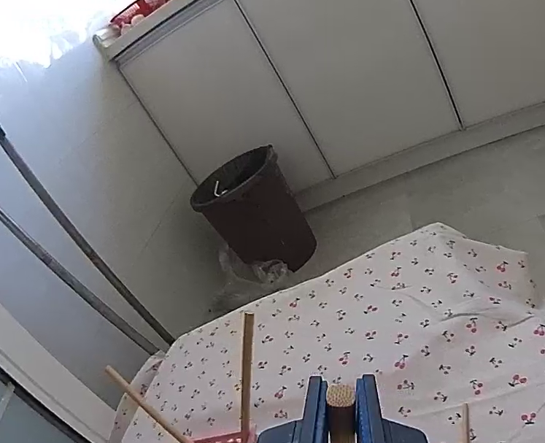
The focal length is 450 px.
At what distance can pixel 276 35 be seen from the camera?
113.8cm

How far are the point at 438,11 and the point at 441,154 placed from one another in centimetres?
43.1

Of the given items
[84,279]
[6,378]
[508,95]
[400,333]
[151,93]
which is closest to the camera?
[400,333]

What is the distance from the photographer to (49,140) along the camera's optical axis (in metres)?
0.93

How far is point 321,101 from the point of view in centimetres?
122.3

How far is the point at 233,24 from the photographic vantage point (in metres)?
1.14

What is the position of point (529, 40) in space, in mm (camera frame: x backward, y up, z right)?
(-1006, 519, 665)

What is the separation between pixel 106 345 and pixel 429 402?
0.68 metres

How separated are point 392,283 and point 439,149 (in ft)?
2.68

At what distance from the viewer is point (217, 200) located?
3.606 feet

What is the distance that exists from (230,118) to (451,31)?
2.170 ft

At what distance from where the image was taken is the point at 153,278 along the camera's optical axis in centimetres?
109.2

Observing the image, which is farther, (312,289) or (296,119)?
(296,119)

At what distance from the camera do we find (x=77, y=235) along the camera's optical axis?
2.636 ft

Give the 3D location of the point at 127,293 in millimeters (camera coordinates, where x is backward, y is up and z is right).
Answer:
(-875, -138, -298)

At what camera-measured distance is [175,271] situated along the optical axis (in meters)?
1.18

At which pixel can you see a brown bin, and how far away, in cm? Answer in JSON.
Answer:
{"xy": [255, 207], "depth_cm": 111.5}

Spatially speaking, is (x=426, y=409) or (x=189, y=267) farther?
(x=189, y=267)
